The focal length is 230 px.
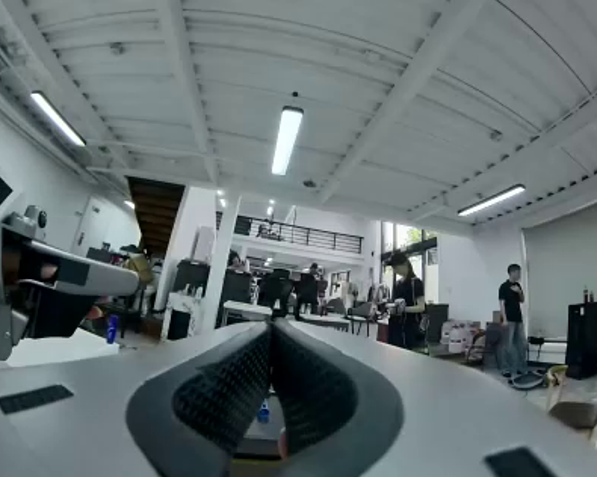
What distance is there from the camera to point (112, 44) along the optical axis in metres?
1.329

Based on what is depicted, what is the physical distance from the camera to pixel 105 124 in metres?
2.596

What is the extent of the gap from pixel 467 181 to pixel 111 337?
4.639 metres

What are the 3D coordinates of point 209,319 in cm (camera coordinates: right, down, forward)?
(-145.0, 138.0, 358.2)

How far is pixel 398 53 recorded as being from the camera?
4.867 ft

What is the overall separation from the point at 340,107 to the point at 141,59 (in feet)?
7.268

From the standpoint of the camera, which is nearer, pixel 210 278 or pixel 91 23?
pixel 91 23

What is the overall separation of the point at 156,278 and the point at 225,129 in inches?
125.19

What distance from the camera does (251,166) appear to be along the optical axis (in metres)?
3.680

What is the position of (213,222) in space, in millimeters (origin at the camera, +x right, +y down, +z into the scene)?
(-2361, -413, 6101)

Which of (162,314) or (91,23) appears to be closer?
(91,23)

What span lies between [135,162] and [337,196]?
4.218 m

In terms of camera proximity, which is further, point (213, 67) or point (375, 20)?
point (213, 67)

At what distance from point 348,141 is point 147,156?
361.3 cm

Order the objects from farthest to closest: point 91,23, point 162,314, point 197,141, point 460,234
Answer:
1. point 460,234
2. point 162,314
3. point 197,141
4. point 91,23

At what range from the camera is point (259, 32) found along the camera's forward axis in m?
1.412

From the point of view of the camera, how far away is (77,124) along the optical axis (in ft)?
8.002

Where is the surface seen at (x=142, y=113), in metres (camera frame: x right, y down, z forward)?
(-2.130, -1.683, 2.416)

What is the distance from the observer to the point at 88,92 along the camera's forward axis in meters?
1.923

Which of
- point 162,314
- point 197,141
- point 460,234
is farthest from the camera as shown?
point 460,234

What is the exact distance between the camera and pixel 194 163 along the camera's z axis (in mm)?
3740

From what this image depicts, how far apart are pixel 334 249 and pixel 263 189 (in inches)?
190.32

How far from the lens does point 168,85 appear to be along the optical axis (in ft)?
6.424
